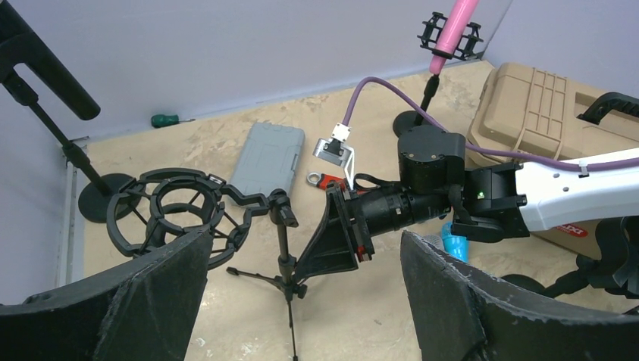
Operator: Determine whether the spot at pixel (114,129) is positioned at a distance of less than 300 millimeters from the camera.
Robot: no
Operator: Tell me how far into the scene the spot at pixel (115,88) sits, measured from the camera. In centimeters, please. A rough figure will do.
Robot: 69 centimeters
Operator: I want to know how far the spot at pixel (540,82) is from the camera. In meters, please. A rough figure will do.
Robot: 0.57 meters
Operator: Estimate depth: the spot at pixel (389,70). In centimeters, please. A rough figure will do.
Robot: 92 centimeters
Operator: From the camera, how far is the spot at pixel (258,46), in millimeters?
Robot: 727 millimeters
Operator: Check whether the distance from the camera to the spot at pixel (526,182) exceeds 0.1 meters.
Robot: yes
